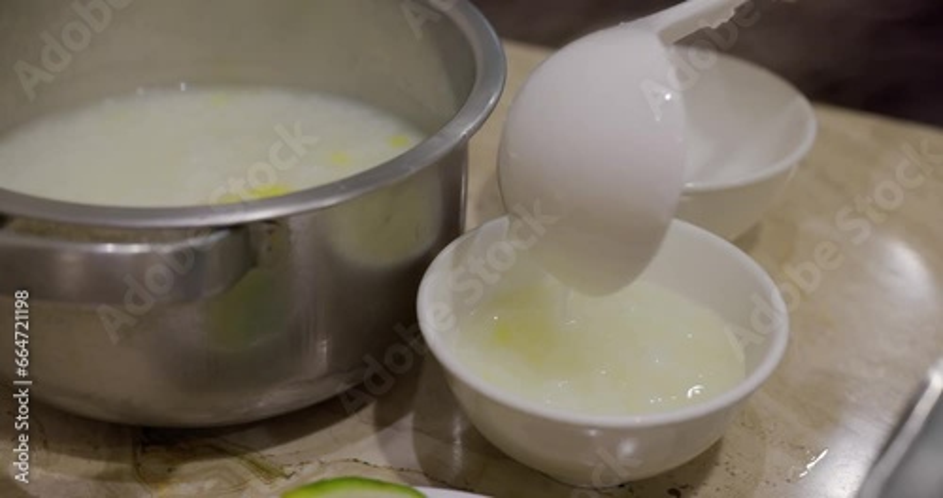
The estimated depth of the white ceramic bowl located at column 596, row 432 from the camera is 50.4 centimetres.
Relative to the camera, the bowl rim located at column 610, row 421 sits at a depth of 50.0 centimetres.
The segment joining the bowl rim located at column 610, row 421 and the point at column 585, row 215 has a length of 6.5 centimetres.
The camera's distance to the point at column 332, row 215 comes out to 50.9 centimetres.
For the point at column 119, row 127 versus the point at column 585, row 215, closer to the camera is the point at column 585, row 215.
The point at column 561, row 389 appears at a camera distance of 54.6 centimetres.
